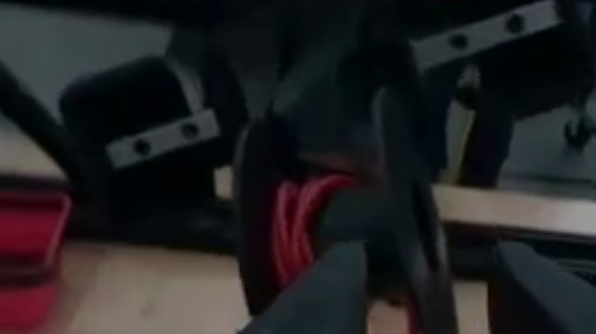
the surface at (475, 272) depth (from camera): 63.4 centimeters.
the surface at (274, 21) vs the small red coil @ (300, 226) depth delta: 7.0 centimeters.
range to the surface at (224, 219): 65.7 centimeters.
larger camera distance the surface at (323, 162) or the surface at (321, 332): The surface at (323, 162).
distance between the surface at (51, 231) and the small red coil @ (300, 226): 44.7 centimeters.
camera depth of the surface at (51, 231): 59.9 centimeters.
line length the surface at (274, 21) to the surface at (279, 261): 10.8 centimeters.
the surface at (279, 261) camera distance: 18.8 centimeters.
